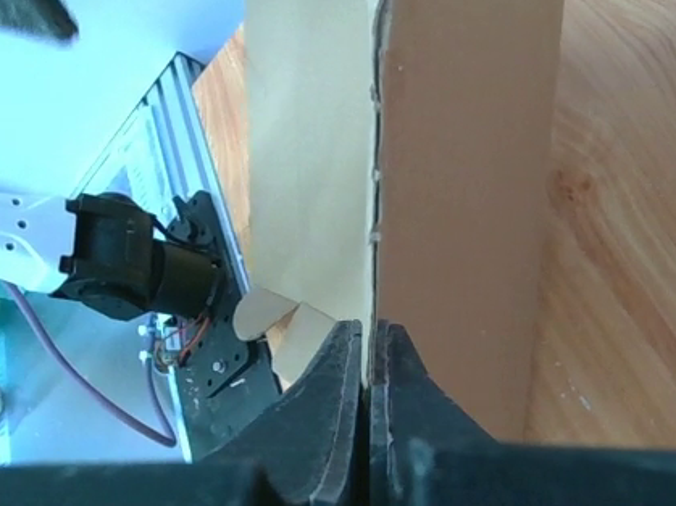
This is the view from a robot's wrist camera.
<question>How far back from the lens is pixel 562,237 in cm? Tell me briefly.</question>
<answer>From the lens, pixel 562,237 is about 40.5 cm away.</answer>
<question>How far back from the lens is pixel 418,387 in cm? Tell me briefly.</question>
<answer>From the lens, pixel 418,387 is about 10.2 cm away.</answer>
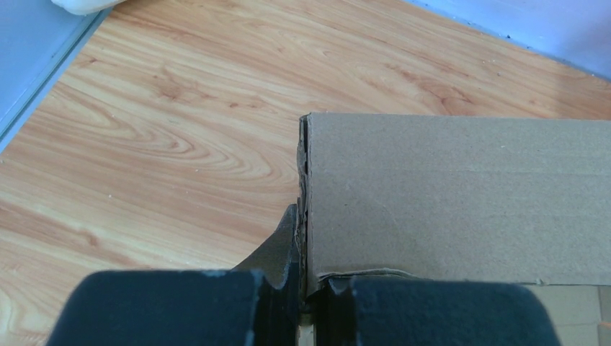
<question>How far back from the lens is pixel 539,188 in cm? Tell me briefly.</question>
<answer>From the lens, pixel 539,188 is about 9.2 cm away.</answer>
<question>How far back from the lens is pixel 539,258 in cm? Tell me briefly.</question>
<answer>From the lens, pixel 539,258 is about 8.2 cm away.</answer>
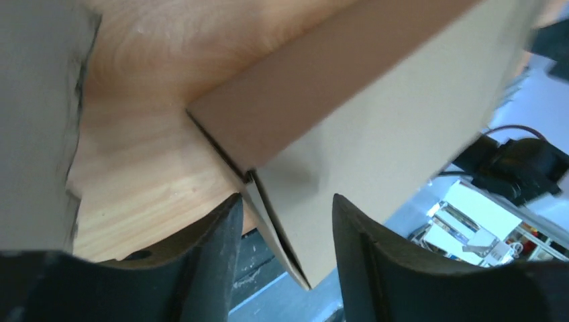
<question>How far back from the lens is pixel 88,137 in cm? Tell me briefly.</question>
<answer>From the lens, pixel 88,137 is about 12.7 cm away.</answer>
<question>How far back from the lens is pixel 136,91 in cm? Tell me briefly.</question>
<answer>From the lens, pixel 136,91 is about 12.9 cm away.</answer>
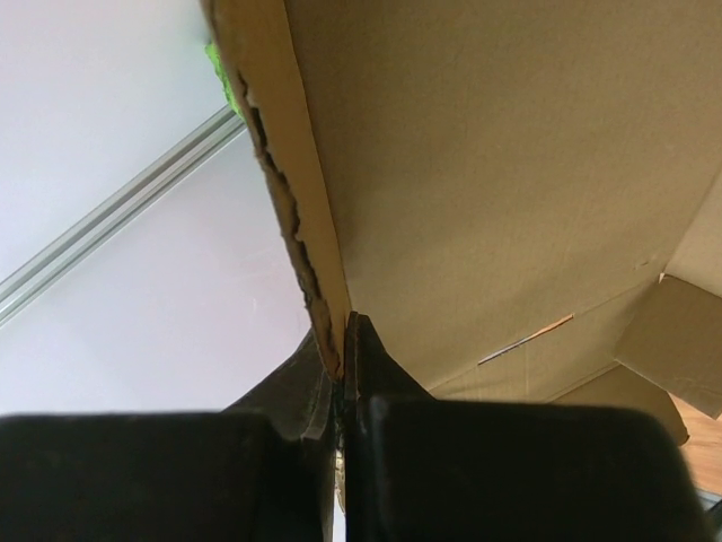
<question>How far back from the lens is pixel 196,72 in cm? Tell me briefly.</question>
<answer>From the lens, pixel 196,72 is about 56.1 cm away.</answer>
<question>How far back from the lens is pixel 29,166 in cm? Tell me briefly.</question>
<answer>From the lens, pixel 29,166 is about 48.1 cm away.</answer>
